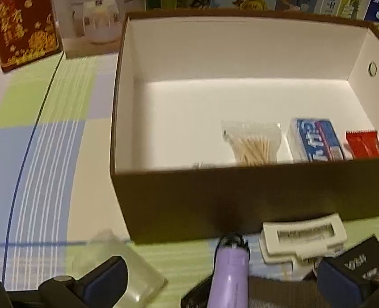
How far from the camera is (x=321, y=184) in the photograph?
0.866ft

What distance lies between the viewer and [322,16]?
0.397 meters

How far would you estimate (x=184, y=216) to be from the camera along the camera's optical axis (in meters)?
0.281

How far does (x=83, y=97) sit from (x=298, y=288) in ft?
1.195

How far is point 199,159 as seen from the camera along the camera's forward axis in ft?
1.269

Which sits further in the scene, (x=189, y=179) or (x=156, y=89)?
(x=156, y=89)

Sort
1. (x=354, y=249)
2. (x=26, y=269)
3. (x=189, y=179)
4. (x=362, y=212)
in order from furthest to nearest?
(x=362, y=212) → (x=26, y=269) → (x=354, y=249) → (x=189, y=179)

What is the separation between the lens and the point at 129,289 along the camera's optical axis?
28.9cm

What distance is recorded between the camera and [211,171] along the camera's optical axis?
23.3 cm

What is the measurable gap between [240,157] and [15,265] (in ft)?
0.893

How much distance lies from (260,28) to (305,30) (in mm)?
63

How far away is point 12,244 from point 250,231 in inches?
10.00

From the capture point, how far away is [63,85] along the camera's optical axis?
46.7cm

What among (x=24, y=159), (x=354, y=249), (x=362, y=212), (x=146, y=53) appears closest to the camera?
(x=354, y=249)

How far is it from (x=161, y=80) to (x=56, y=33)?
0.660 feet

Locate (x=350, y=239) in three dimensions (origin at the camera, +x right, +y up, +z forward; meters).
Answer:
(0.176, -0.092, 0.325)

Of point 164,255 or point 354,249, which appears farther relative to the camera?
point 164,255

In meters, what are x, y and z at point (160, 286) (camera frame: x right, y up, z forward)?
(-0.029, -0.122, 0.292)

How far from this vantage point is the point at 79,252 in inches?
12.32

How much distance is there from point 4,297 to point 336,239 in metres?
0.300

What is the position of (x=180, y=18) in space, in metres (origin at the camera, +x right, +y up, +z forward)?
(-0.014, 0.168, 0.392)

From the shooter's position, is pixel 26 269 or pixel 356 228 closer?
pixel 26 269

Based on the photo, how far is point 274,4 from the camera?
0.485 metres
